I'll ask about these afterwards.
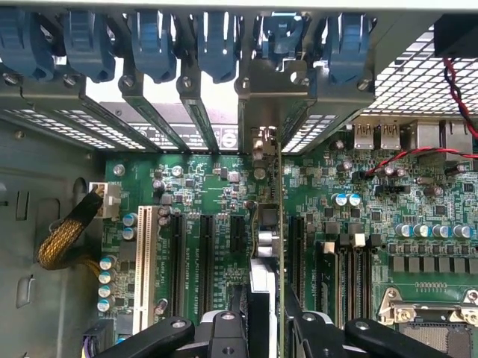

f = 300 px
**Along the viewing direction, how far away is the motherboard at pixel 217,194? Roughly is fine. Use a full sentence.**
The camera sees the motherboard at pixel 217,194 at a depth of 0.21 meters.

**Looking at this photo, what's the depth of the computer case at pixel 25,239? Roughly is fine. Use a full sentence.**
From the viewpoint of this photo, the computer case at pixel 25,239 is 0.14 meters away.

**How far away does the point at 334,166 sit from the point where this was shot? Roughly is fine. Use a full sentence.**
The point at 334,166 lies at roughly 0.21 meters from the camera.

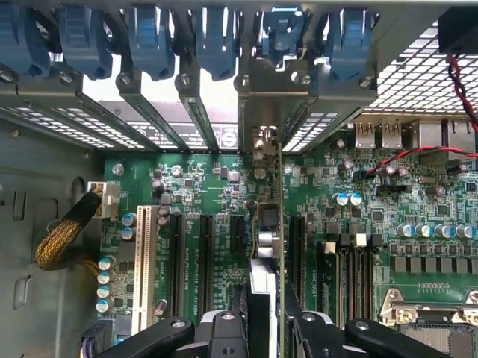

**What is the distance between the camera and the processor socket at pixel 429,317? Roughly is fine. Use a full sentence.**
Seen from the camera, the processor socket at pixel 429,317 lies at a depth of 0.20 meters.

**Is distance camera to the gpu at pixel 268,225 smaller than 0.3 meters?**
yes

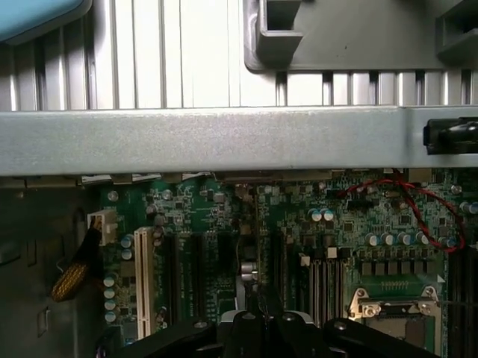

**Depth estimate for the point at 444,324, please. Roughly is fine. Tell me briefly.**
The point at 444,324 is at a depth of 0.24 meters.

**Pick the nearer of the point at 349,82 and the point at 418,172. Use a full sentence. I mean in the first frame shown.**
Between the point at 349,82 and the point at 418,172, the lens is nearest to the point at 349,82.

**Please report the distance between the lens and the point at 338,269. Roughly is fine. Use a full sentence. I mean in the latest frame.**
Looking through the camera, the point at 338,269 is about 0.22 meters away.

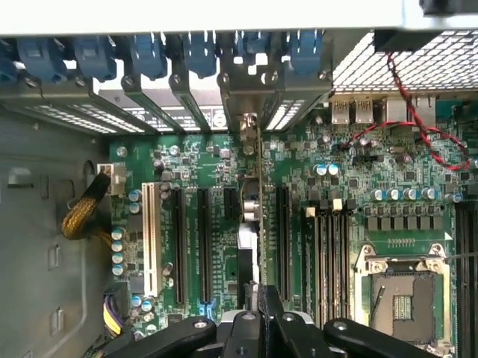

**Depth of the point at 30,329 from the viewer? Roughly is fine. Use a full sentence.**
The point at 30,329 lies at roughly 0.15 meters from the camera.

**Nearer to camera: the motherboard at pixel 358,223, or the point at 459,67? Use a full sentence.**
In the comparison between the motherboard at pixel 358,223 and the point at 459,67, the closer to the camera is the point at 459,67.

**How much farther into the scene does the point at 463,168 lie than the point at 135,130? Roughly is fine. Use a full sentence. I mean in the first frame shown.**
The front-to-back separation from the point at 135,130 back to the point at 463,168 is 0.04 meters.

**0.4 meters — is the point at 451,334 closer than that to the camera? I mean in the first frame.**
yes

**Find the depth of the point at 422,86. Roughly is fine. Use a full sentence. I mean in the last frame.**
The range from the camera to the point at 422,86 is 0.19 meters.

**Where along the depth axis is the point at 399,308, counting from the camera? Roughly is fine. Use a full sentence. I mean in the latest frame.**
From the look of it, the point at 399,308 is 0.23 meters from the camera.

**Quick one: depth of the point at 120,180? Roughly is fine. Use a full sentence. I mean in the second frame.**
The camera sees the point at 120,180 at a depth of 0.21 meters.

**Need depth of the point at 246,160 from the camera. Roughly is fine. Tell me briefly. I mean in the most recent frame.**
The depth of the point at 246,160 is 0.23 meters.

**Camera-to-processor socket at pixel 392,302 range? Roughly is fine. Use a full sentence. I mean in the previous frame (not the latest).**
In camera coordinates, the processor socket at pixel 392,302 has a depth of 0.23 meters.

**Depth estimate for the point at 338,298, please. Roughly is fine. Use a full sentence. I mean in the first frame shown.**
The camera is separated from the point at 338,298 by 0.20 meters.

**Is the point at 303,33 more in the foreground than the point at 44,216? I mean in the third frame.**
no

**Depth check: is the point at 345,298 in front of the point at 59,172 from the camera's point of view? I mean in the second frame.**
no

